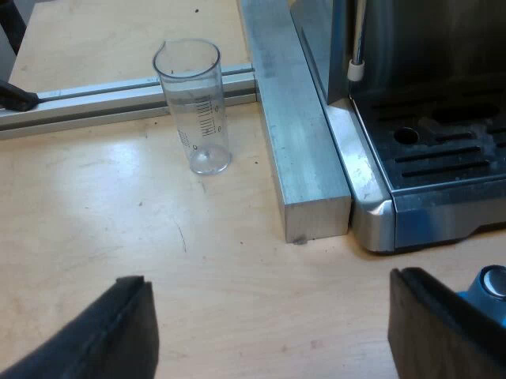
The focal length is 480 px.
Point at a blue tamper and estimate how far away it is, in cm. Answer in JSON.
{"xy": [489, 286], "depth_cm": 28.2}
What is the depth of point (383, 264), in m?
0.375
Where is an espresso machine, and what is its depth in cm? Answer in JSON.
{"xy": [427, 118], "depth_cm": 39.3}
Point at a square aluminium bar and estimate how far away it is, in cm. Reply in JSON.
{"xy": [296, 150], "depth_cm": 38.8}
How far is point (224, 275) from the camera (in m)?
0.379
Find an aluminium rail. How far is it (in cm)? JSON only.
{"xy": [95, 103], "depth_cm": 48.1}
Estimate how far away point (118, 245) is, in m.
0.404
